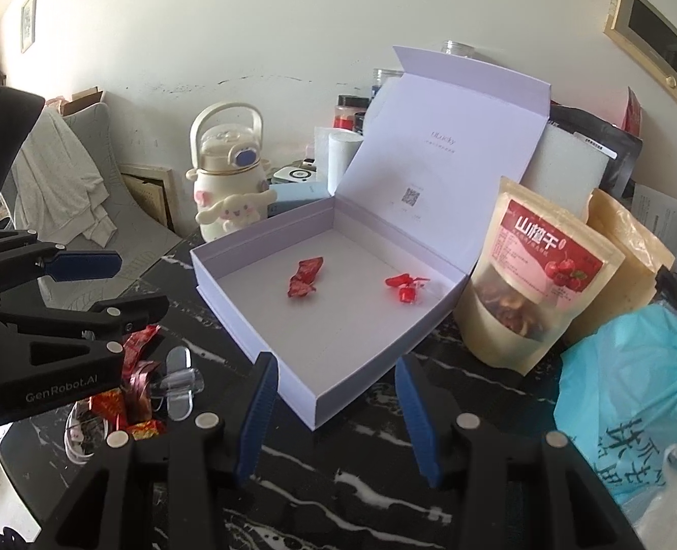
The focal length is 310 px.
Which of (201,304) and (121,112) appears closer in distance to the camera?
(201,304)

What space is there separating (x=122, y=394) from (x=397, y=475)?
24.9 cm

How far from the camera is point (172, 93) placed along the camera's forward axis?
25.67 inches

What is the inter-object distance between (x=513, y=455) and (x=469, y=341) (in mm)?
261

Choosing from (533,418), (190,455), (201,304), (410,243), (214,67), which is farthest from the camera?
(214,67)

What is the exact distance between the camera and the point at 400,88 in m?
0.38

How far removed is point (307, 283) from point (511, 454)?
0.999 ft

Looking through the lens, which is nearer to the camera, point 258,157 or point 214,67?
point 258,157

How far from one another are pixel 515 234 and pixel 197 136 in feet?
1.10

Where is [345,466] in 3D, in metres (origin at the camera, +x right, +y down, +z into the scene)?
(0.006, 0.151, 0.213)

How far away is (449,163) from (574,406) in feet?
0.98

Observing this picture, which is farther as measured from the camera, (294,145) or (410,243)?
(294,145)

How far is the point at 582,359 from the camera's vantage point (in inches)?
9.38

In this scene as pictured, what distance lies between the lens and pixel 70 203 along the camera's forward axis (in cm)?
59.8

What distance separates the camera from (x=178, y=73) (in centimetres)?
61.4

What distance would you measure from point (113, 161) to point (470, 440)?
1.05m

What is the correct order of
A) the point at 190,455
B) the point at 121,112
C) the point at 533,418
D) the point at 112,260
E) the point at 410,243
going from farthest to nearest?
the point at 121,112
the point at 410,243
the point at 533,418
the point at 112,260
the point at 190,455

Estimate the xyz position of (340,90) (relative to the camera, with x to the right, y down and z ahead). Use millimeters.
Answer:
(4, -361, 536)

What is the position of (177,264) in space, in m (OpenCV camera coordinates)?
(-0.212, -0.014, 0.374)

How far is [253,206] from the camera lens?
1.127 feet

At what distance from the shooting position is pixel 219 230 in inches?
14.09

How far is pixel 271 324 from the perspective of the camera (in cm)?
31.2

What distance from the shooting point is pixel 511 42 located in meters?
0.36
